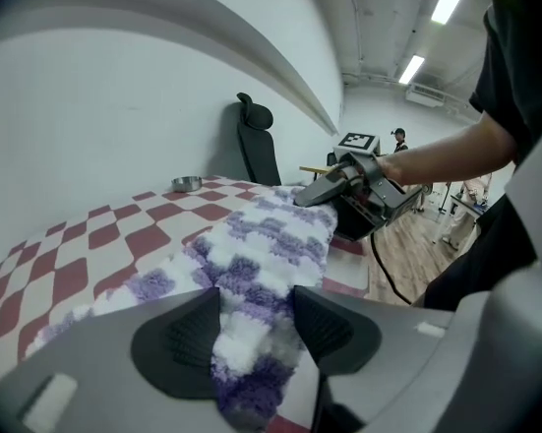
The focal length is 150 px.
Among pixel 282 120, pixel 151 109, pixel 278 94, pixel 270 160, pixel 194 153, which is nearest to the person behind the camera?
pixel 151 109

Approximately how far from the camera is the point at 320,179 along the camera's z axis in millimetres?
217

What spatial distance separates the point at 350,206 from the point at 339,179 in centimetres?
4.9

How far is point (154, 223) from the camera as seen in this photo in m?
0.242

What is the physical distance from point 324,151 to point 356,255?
3213 millimetres

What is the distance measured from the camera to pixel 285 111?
114.8 centimetres

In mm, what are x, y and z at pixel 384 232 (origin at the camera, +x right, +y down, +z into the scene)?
(1610, 230, 1854)

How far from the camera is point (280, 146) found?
1233mm

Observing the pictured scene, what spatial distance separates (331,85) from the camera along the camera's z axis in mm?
1907

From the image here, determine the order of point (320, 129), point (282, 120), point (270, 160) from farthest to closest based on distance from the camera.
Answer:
1. point (320, 129)
2. point (282, 120)
3. point (270, 160)

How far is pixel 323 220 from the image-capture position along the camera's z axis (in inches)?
7.10

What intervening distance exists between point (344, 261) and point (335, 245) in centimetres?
3.8

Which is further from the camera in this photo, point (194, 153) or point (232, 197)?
point (194, 153)

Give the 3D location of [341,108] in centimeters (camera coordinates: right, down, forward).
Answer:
(193.3, -284.9, 327.4)

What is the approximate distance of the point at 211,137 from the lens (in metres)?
0.614

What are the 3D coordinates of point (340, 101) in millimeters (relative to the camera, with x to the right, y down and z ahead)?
(1769, -2804, 2967)

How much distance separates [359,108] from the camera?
326.2 centimetres

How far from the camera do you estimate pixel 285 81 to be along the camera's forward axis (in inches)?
39.26

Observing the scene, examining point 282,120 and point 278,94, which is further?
point 282,120

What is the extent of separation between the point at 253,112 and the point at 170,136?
40.6 centimetres

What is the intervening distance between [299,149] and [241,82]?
1.118m

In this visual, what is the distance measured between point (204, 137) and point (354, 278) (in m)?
0.722
